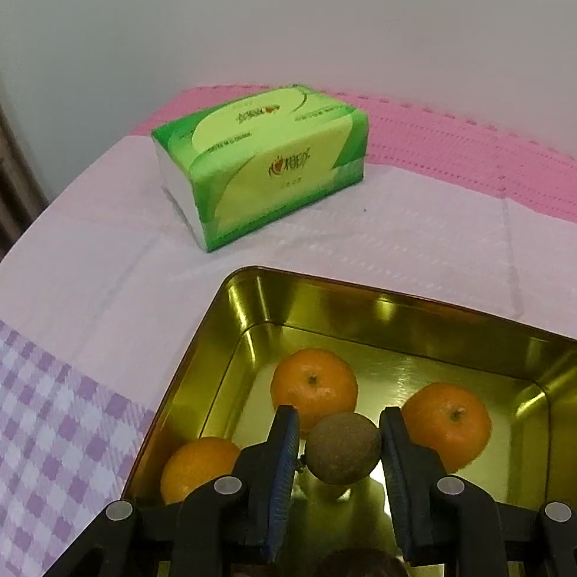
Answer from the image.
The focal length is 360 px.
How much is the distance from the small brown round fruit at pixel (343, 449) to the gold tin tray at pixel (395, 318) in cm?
~7.4 centimetres.
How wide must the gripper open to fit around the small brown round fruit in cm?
~2.3 centimetres.
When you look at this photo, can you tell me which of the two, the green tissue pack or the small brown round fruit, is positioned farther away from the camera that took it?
The green tissue pack.
